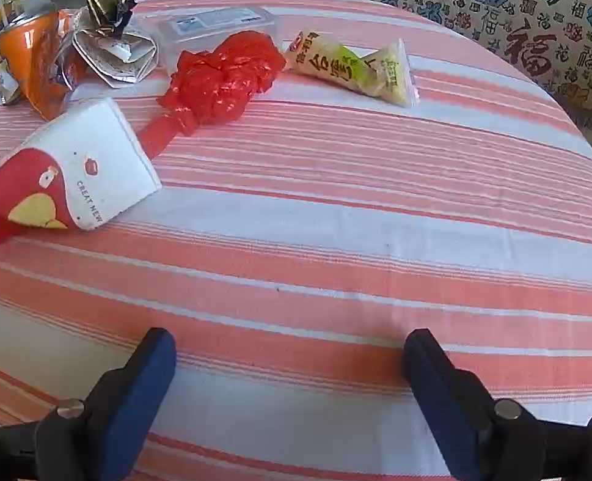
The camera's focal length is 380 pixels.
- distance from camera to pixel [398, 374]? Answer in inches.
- 4.7 inches
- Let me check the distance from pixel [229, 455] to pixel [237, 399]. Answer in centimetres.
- 2.0 centimetres
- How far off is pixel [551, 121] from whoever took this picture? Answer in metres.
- 0.232 metres
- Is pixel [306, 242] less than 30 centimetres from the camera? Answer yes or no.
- yes
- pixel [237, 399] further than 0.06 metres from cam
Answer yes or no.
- yes
